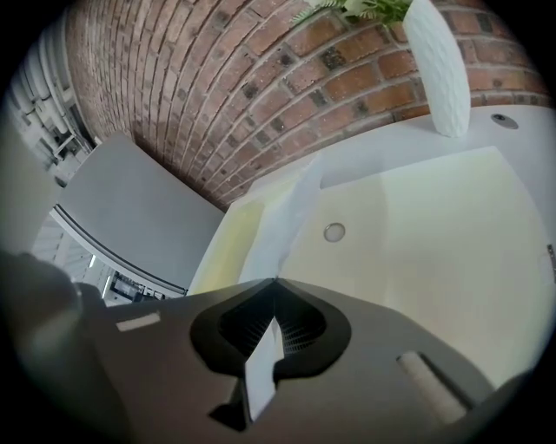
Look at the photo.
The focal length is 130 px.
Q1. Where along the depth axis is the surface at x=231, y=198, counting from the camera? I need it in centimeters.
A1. The surface at x=231, y=198 sits about 75.0 centimeters away.

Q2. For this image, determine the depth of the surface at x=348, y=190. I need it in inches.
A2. Estimated at 7.3 inches.

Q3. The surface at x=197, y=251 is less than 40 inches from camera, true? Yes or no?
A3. yes

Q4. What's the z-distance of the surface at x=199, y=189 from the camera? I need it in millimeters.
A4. Depth: 788 millimeters.

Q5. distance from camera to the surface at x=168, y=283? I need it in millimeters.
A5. I'd estimate 508 millimeters.

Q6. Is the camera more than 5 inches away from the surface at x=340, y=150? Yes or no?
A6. yes

